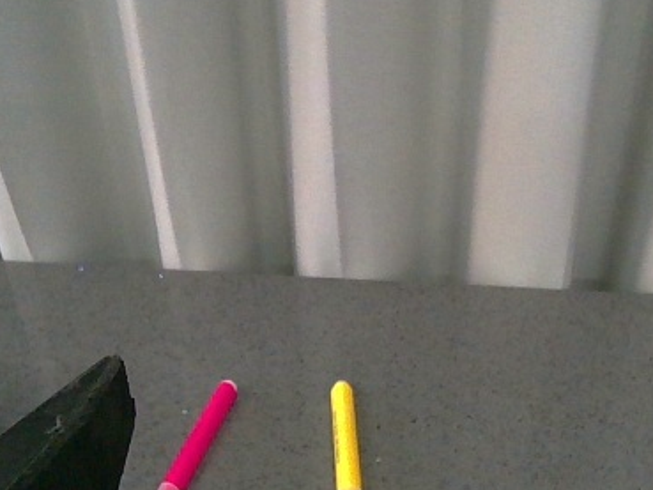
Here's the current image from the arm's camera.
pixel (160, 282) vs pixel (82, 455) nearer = pixel (82, 455)
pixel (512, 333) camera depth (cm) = 57.0
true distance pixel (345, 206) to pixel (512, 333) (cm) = 17.5
